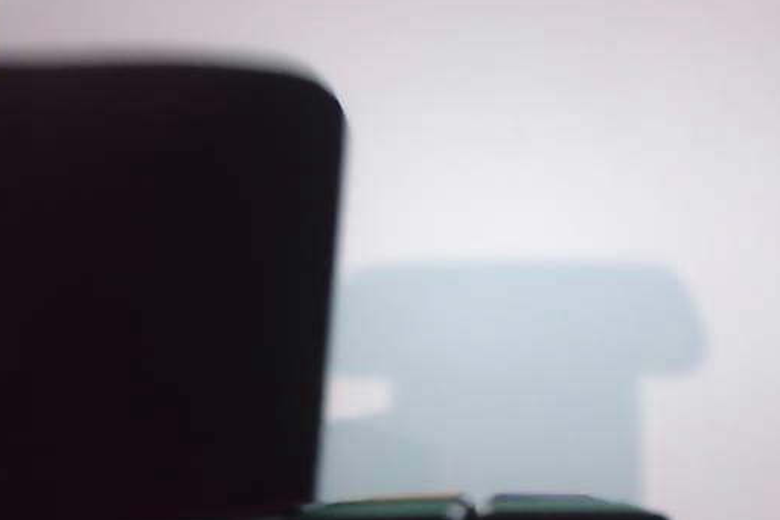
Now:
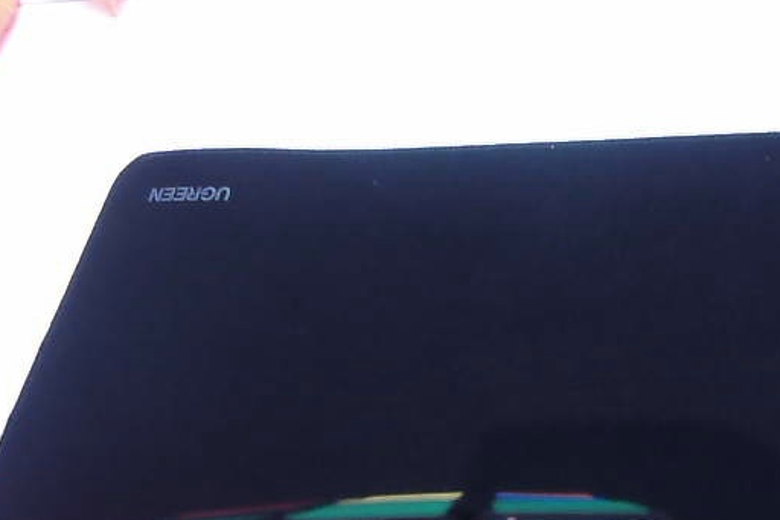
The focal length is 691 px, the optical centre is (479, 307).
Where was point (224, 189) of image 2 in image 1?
out of view
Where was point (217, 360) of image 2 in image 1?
out of view
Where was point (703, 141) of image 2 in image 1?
out of view
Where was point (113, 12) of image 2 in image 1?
out of view
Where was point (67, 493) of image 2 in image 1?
out of view
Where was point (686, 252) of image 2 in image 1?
out of view
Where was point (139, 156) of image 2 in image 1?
out of view
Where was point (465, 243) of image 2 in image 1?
out of view
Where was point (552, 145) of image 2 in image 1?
out of view
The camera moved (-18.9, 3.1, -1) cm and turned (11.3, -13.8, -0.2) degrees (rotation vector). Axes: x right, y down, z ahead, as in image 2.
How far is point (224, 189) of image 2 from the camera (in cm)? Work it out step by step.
Same point in image 1: out of view, so can't triangulate
Depth by eye ≈ 26.6 cm
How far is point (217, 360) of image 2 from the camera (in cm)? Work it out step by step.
Same point in image 1: out of view, so can't triangulate
Depth by eye ≈ 23.2 cm
